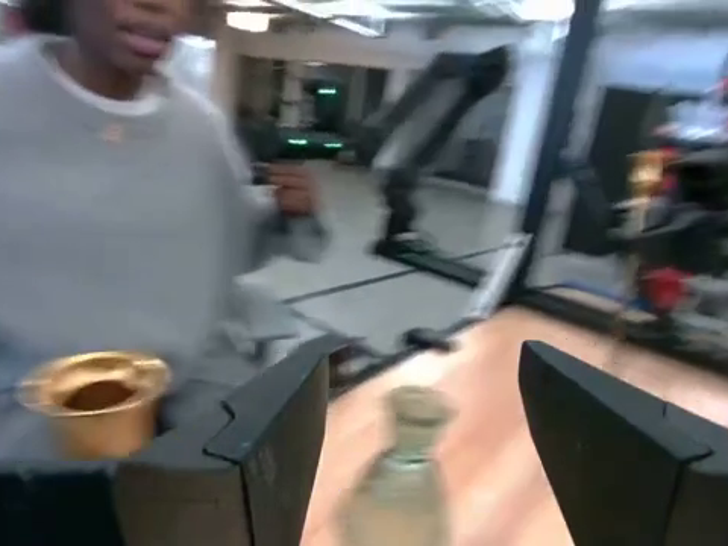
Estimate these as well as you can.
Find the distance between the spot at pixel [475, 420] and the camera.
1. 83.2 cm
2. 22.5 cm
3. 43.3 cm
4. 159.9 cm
3.
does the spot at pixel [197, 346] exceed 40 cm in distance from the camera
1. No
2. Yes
2.
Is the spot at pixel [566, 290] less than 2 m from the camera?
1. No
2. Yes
2.
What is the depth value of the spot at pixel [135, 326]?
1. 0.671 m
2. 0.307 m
1.
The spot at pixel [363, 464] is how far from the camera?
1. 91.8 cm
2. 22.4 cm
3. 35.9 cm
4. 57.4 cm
3.
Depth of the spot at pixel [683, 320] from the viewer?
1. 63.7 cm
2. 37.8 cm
1.
